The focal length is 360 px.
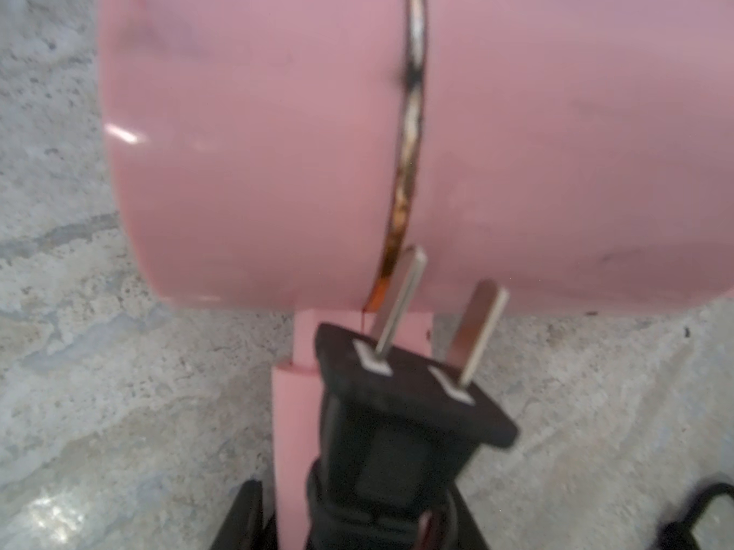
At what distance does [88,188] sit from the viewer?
0.099 metres

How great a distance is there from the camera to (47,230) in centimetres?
9.5

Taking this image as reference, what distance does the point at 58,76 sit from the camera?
102mm

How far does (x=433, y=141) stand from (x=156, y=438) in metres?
0.097

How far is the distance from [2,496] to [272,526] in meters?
0.070

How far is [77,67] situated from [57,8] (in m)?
0.018

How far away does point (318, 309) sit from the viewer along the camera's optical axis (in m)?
0.070

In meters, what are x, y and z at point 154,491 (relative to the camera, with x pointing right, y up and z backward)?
(-0.057, -0.054, -0.092)

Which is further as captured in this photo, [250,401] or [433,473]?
[250,401]

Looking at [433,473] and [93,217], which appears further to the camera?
[93,217]

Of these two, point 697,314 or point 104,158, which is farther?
point 697,314

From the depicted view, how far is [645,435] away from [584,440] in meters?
0.022

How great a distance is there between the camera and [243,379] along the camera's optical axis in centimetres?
10.0

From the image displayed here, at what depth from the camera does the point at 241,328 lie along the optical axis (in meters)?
0.101

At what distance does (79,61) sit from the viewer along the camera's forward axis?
10.4cm

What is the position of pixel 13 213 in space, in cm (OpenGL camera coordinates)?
(-9.7, 1.6, -9.5)

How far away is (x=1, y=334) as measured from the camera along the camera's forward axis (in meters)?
0.090

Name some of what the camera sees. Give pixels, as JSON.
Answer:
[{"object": "black plug", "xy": [420, 409]}]
